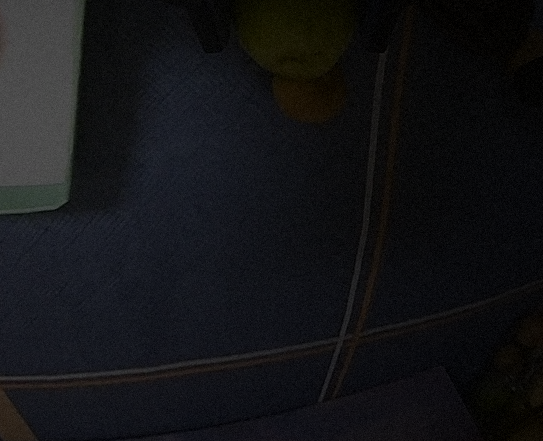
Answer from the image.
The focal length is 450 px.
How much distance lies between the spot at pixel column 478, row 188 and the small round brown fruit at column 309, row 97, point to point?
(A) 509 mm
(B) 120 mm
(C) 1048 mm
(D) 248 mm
(B) 120 mm
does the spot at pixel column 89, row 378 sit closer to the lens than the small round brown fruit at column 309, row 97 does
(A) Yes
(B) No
(B) No
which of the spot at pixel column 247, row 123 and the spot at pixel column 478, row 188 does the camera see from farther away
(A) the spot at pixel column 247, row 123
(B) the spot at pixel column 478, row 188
(B) the spot at pixel column 478, row 188
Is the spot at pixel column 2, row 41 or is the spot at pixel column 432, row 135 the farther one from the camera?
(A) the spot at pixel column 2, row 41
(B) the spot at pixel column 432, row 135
(B) the spot at pixel column 432, row 135
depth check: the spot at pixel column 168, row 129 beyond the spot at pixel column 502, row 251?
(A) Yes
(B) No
(B) No
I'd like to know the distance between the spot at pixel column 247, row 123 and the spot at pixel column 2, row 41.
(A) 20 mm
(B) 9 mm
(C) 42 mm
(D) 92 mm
(D) 92 mm
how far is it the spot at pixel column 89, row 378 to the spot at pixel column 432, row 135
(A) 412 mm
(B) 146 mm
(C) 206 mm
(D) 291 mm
(C) 206 mm
